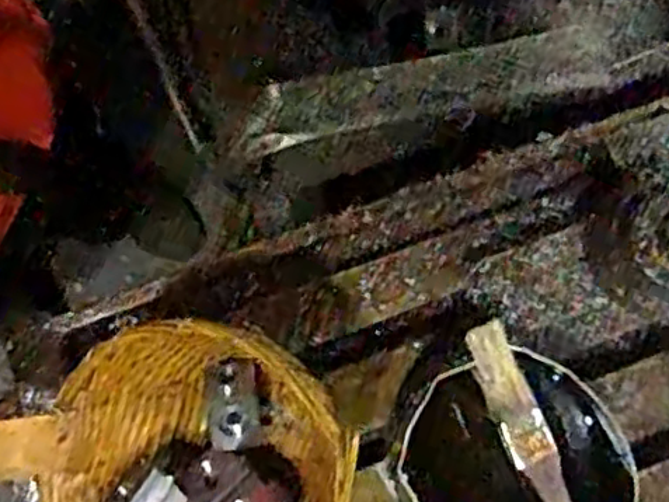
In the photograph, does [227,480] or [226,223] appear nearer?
[227,480]

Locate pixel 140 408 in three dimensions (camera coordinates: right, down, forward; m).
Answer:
(-0.091, 0.072, 0.391)

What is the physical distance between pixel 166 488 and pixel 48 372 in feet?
0.289

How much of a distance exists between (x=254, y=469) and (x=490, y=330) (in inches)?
5.09

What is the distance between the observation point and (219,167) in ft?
1.486

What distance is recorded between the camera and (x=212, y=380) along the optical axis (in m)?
0.391

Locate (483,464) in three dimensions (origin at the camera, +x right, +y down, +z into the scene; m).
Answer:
(0.075, 0.107, 0.439)

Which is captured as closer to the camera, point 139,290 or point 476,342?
point 476,342

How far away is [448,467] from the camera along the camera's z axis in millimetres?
442

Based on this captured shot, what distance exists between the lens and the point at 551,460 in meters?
0.384

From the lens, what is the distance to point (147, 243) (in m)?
0.448

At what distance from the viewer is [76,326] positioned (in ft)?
1.416

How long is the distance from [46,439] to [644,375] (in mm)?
301

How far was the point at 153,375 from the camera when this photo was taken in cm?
38.2

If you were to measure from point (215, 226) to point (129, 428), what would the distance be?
0.117 meters

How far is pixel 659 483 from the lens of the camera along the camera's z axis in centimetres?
44.1

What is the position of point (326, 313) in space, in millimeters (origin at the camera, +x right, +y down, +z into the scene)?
(-5, 32, 441)

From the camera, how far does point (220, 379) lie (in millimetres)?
397

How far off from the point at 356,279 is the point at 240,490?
119 millimetres

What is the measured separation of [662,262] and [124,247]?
0.289 metres

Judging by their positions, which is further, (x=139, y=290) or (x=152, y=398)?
(x=139, y=290)
